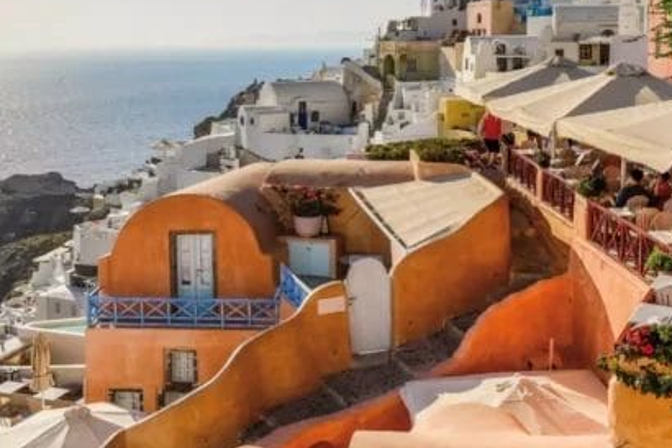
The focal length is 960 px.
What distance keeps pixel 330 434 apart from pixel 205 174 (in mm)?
37761

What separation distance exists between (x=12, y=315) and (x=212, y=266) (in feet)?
75.7

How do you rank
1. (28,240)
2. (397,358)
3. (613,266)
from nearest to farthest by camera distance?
1. (613,266)
2. (397,358)
3. (28,240)

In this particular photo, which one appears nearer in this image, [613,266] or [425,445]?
[425,445]

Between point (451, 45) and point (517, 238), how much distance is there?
48.2 metres

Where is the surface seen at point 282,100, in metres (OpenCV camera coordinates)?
(-3.39, -7.84, 61.40)

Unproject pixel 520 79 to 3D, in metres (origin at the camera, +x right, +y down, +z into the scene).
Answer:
(3.73, -2.92, 19.40)

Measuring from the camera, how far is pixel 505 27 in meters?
63.3

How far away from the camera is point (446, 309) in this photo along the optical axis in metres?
17.1

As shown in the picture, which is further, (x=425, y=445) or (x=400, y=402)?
(x=400, y=402)

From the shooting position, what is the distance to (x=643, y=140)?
1107cm

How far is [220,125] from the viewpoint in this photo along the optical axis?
67904 millimetres

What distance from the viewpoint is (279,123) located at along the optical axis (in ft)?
186

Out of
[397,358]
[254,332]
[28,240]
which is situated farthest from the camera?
[28,240]

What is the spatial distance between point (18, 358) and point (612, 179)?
64.5 feet

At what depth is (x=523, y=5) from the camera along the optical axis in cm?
6791

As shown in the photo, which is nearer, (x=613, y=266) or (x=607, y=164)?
(x=613, y=266)

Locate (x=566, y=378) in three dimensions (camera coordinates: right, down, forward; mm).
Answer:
(3219, 2151, 13435)

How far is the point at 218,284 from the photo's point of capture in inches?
775

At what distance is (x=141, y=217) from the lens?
19.6 meters

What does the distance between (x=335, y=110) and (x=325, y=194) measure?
144 ft

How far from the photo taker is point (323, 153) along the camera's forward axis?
181 feet

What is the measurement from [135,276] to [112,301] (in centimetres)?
67
